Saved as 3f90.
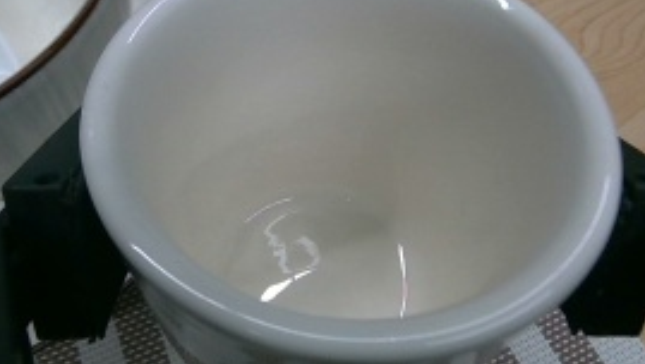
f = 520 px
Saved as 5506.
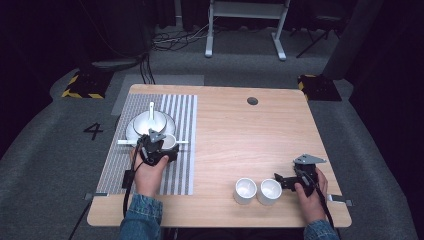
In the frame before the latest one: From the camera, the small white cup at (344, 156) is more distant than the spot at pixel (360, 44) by 2.8cm.
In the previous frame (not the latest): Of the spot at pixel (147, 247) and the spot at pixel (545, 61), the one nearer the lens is the spot at pixel (147, 247).
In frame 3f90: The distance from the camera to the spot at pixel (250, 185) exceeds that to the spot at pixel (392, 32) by 3.1cm.
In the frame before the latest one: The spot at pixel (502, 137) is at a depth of 9.8cm.
